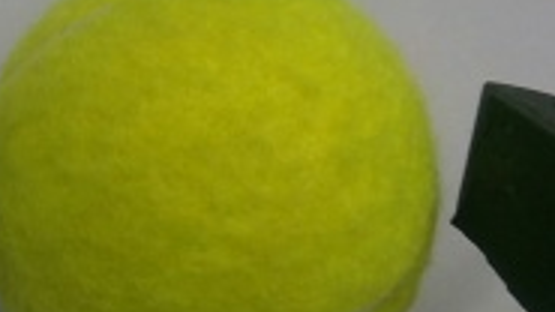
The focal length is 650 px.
- camera-to-spot at pixel (259,226) distance: 0.083 meters.
- closer to viewer the spot at pixel (4,49) vs the spot at pixel (79,46): The spot at pixel (79,46).
- the spot at pixel (43,100) distance from the spot at pixel (4,49): 0.069 meters.
